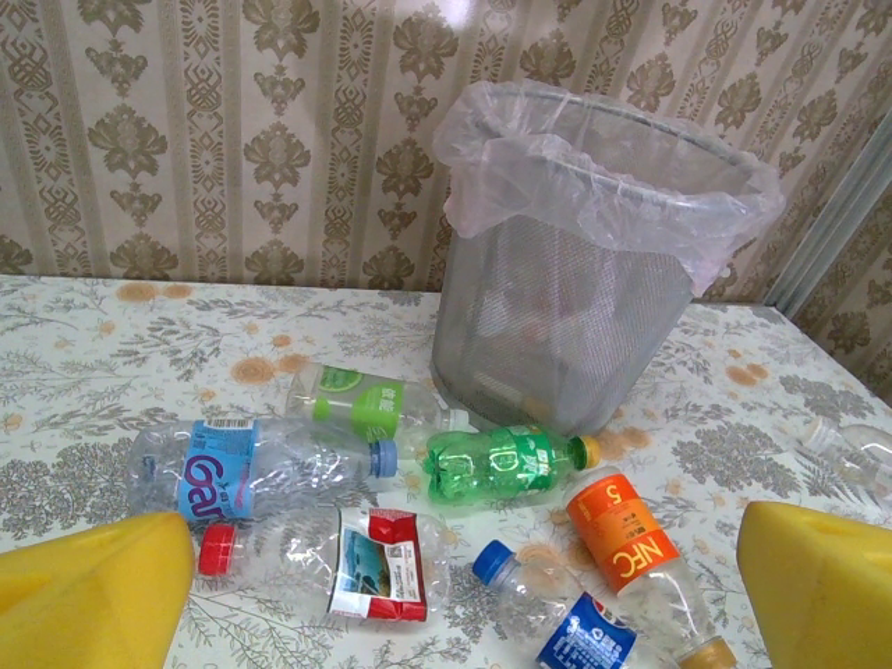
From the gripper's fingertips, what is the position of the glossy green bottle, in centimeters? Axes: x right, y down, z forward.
4.4, 7.2, 35.6
